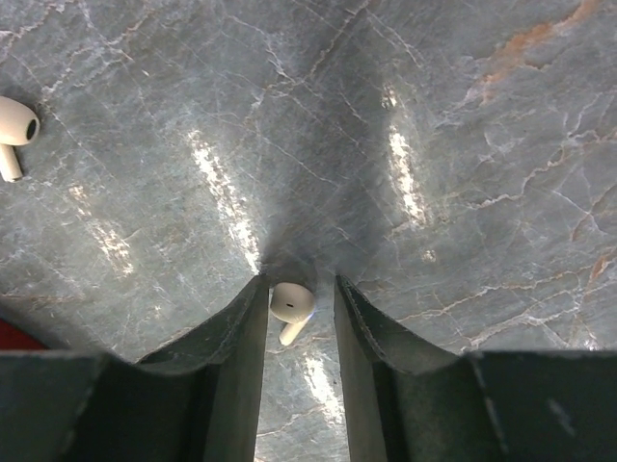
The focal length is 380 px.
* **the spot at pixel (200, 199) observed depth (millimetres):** 141
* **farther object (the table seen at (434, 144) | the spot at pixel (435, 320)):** spot at pixel (435, 320)
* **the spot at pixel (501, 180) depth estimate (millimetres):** 130
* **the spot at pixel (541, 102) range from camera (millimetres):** 119
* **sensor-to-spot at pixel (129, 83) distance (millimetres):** 125
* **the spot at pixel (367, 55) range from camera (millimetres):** 117
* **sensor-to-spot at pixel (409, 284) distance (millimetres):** 150
